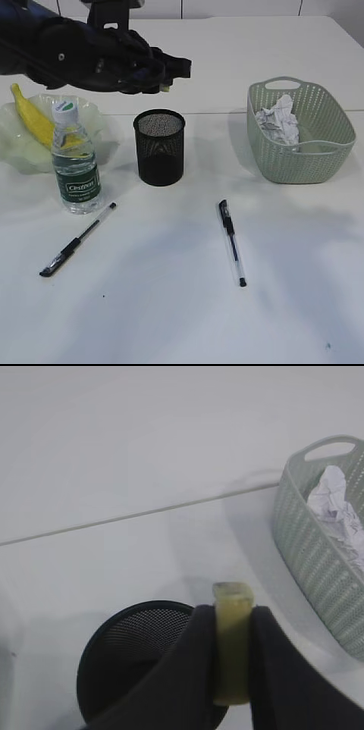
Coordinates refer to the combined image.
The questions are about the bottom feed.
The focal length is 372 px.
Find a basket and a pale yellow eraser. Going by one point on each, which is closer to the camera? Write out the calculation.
Basket: pixel (339, 593), depth: about 30.8 cm
Pale yellow eraser: pixel (232, 654), depth: about 11.0 cm
Depths: 11.0 < 30.8
Closer: pale yellow eraser
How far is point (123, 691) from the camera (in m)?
0.270
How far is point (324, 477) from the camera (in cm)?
39.8
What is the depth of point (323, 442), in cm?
37.1
